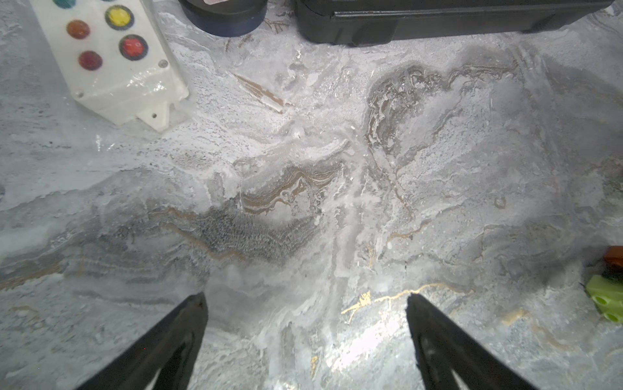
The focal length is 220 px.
How far should you strafe to line up with the black plastic case seen at x=351, y=22 in centimeters?

Estimate: 3.6 centimeters right.

In the tool frame, what's the up-or-down component of the offset to the black plastic case seen at x=351, y=22 from the tool axis in centimeters?

A correction of 11.8 centimeters up.

How far forward until the jaws are level with the black plastic case seen at x=351, y=22 in centimeters?

15.1 centimeters.

